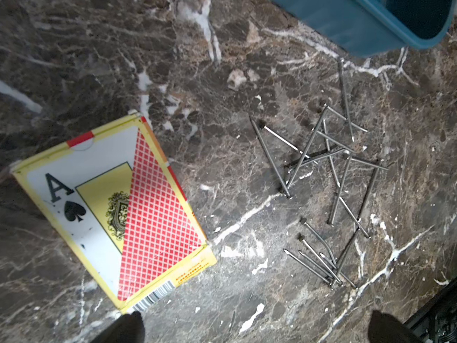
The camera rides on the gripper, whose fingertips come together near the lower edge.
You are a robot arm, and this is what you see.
1. Where do I need to move, side to side and up and down, to be pointing at the nail located at (254,126)?
2 mm to the left and 45 mm up
2. How far must the end effector travel sideways and vertically to aim directly at the playing-card box located at (103,187)?
86 mm to the left and 30 mm up
3. Looking at this frame, how far are the fingertips from the teal storage box located at (373,19)?
approx. 199 mm
4. Quick check: fingertips to the playing-card box located at (103,187), along the approach axis, how far?
approx. 57 mm
5. The nail located at (254,126): still ahead of the fingertips after they advance 71 mm in the direction they face? Write 1 for yes and 0 for no.
1
